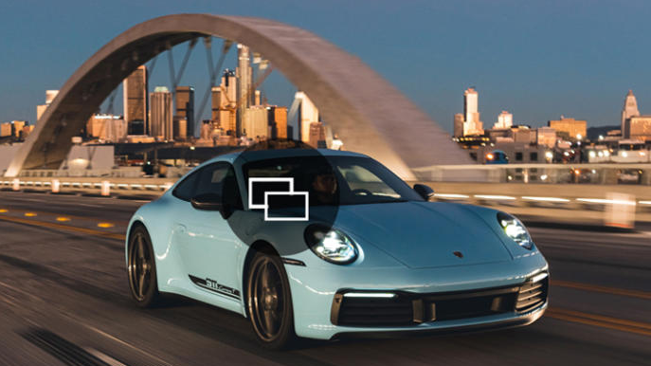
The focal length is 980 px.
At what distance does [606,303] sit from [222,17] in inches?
1421

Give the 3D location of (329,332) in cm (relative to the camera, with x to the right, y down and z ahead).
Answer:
(2, 89, 581)

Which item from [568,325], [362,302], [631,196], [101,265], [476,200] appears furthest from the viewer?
[476,200]

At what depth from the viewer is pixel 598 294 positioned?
8.91 m

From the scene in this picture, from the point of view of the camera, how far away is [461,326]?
225 inches

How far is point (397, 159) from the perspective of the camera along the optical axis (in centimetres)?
3424

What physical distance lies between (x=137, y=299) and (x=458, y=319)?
3.62m

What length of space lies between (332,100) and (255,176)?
30.4m

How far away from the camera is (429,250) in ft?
19.4

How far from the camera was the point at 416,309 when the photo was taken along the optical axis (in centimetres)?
567

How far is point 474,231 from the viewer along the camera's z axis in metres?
6.25

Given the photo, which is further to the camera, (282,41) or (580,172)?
(282,41)

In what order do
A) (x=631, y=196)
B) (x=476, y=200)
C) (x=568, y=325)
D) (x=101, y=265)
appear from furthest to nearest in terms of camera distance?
(x=476, y=200) → (x=631, y=196) → (x=101, y=265) → (x=568, y=325)

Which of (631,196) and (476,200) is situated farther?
(476,200)

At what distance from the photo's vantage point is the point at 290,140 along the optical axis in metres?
14.5

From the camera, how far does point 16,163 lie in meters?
62.8

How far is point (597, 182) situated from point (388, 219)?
51.6 feet

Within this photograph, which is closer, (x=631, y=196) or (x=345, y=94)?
(x=631, y=196)

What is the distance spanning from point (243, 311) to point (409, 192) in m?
1.66

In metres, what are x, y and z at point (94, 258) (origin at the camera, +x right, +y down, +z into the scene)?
(-3.08, 1.00, 12.91)

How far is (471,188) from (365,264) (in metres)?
19.6

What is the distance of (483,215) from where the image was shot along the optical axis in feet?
21.7

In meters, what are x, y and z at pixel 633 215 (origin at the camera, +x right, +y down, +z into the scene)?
(6.10, 0.65, 19.69)
